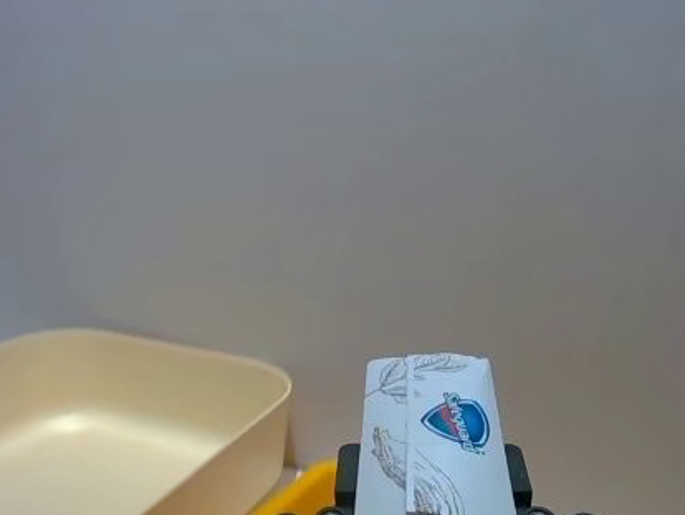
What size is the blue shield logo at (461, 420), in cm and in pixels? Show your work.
True size ≈ 1.4 cm
Edges: (436, 407), (488, 435)
Size in the image = √((488 − 436)² + (435 − 407)²) = 59 px
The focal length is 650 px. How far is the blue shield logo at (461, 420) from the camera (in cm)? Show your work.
Distance from the camera = focal length × true size / size in the image = 650 × 1.4 / 59 = 15.4 cm
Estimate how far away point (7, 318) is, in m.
0.61
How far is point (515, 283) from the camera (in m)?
0.40
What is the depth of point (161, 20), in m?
0.44
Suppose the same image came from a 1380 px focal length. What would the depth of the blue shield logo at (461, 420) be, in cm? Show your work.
Distance from the camera = focal length × true size / size in the image = 1380 × 1.4 / 59 = 32.7 cm
